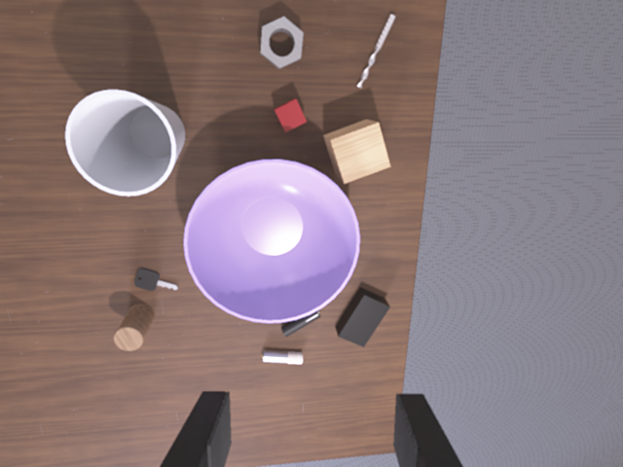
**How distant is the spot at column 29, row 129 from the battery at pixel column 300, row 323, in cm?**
about 35.3 cm

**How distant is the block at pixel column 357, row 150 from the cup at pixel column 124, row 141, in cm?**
about 22.8 cm

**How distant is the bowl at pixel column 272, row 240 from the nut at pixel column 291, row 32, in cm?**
about 21.6 cm

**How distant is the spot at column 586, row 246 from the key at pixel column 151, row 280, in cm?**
about 130.8 cm

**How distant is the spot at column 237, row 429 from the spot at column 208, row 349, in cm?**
about 13.7 cm

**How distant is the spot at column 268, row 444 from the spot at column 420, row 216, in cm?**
about 38.5 cm

